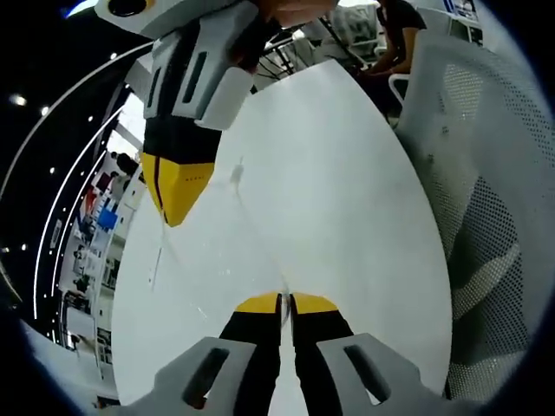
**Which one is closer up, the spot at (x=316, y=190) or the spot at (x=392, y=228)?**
the spot at (x=392, y=228)

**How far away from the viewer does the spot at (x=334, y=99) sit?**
about 0.34 meters

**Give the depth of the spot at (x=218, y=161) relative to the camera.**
about 0.46 meters

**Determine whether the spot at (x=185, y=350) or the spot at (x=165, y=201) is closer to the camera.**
the spot at (x=165, y=201)

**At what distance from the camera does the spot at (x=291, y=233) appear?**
about 0.23 meters

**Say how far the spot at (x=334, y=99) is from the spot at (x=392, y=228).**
about 0.31 meters

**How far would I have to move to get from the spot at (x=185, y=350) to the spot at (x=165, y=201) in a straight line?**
about 0.30 meters

